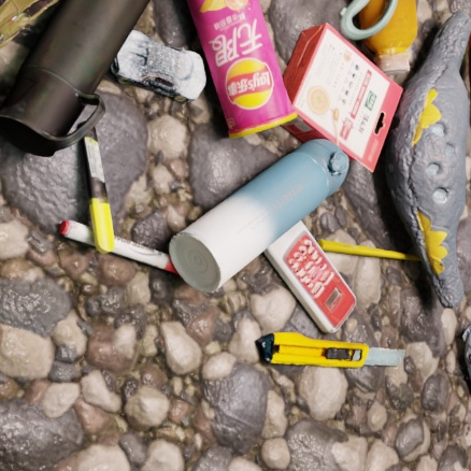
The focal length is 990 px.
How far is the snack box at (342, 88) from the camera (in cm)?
106.7
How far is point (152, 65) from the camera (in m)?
0.92
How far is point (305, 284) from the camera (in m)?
1.03
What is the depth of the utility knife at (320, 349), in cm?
106.0
